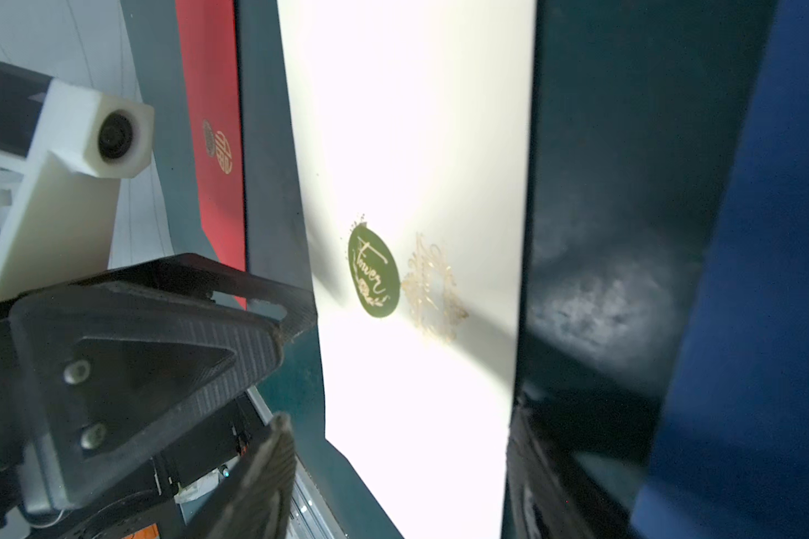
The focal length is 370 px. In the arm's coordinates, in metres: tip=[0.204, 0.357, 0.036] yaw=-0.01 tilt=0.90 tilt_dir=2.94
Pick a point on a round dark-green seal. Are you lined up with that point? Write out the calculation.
Round dark-green seal: pixel (373, 267)
Going straight down, the gripper lands at: (456, 395)
Error right in the picture ≈ -0.039 m
Error up in the picture ≈ 0.025 m
Picture right, in the arm's axes = (cos(yaw), sin(yaw)) = (cos(-0.01), sin(-0.01)) = (1.000, -0.010)
Picture up, in the arm's axes = (-sin(yaw), cos(yaw)) = (0.010, 1.000)
Move = error right · picture right + error up · picture up = -0.039 · (1.000, -0.010) + 0.025 · (0.010, 1.000) = (-0.039, 0.025) m
New position = tip + move = (0.204, 0.357) + (-0.039, 0.025) = (0.165, 0.382) m
Distance to move = √((-0.039)² + 0.025²) = 0.046 m
Lined up (within 0.02 m)? 0.046 ≥ 0.02, so no
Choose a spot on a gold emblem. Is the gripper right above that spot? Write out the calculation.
Gold emblem: pixel (429, 285)
Going straight down, the gripper lands at: (456, 395)
Error right in the picture ≈ -0.012 m
Error up in the picture ≈ 0.029 m
Picture right, in the arm's axes = (cos(yaw), sin(yaw)) = (cos(-0.01), sin(-0.01)) = (1.000, -0.010)
Picture up, in the arm's axes = (-sin(yaw), cos(yaw)) = (0.010, 1.000)
Move = error right · picture right + error up · picture up = -0.012 · (1.000, -0.010) + 0.029 · (0.010, 1.000) = (-0.012, 0.029) m
New position = tip + move = (0.204, 0.357) + (-0.012, 0.029) = (0.192, 0.386) m
Distance to move = √((-0.012)² + 0.029²) = 0.031 m
Lined up (within 0.02 m)? 0.031 ≥ 0.02, so no
